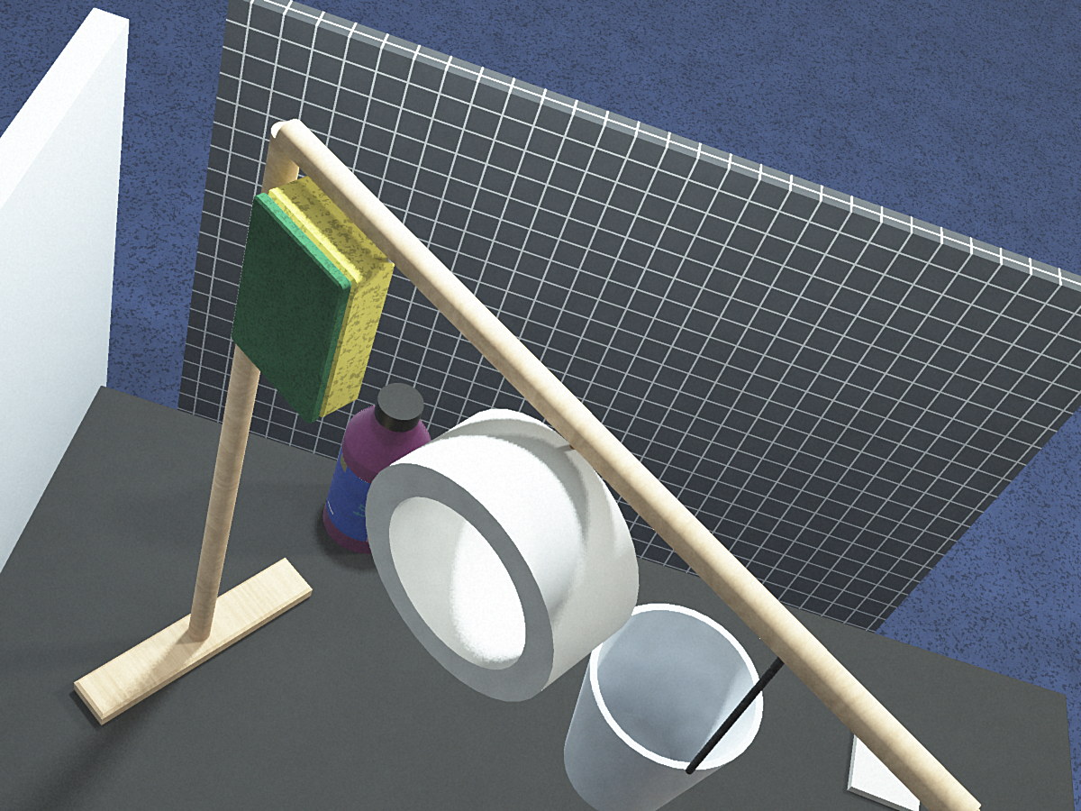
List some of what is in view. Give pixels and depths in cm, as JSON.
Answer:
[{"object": "cup", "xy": [659, 707], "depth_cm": 65.6}, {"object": "sponge", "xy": [309, 297], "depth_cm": 57.3}]

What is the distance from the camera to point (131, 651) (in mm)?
877

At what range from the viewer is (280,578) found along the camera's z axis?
0.94m

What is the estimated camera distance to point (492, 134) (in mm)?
1127

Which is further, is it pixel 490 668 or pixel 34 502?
pixel 34 502

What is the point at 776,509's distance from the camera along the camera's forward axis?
140.7cm

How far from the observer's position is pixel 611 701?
65.7cm

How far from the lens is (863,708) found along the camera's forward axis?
47.6 centimetres

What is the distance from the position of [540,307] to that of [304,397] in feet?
2.17

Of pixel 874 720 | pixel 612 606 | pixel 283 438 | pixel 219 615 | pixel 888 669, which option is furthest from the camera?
pixel 283 438

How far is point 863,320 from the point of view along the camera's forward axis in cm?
120.1

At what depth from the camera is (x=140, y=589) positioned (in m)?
0.92

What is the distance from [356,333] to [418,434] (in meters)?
0.33

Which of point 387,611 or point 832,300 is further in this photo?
point 832,300

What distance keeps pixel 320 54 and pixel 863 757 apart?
2.180ft

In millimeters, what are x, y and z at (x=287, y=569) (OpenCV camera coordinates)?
(-169, 110, 943)

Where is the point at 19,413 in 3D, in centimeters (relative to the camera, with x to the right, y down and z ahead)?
(-30.4, 0.4, 82.2)

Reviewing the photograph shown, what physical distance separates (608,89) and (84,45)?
2122 mm
